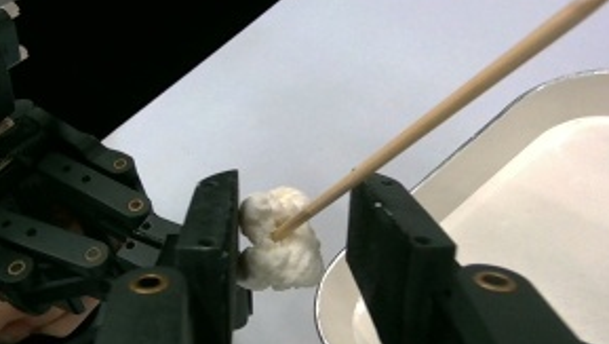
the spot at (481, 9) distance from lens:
11.5 inches
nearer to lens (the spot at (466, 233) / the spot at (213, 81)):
the spot at (466, 233)
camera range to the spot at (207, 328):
2.7 inches
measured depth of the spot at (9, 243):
5.2 inches
